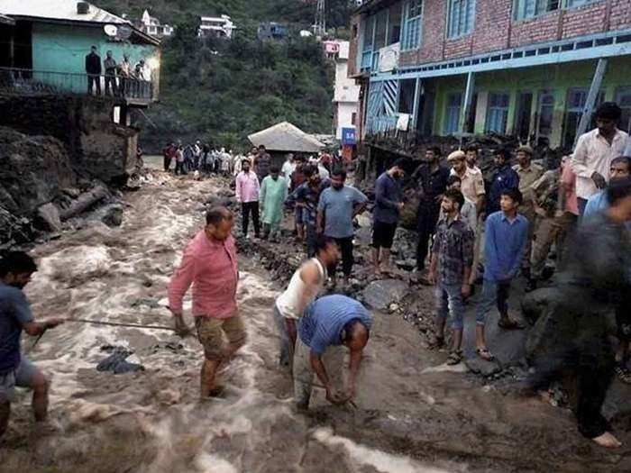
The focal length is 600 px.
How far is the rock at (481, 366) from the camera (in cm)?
626.6
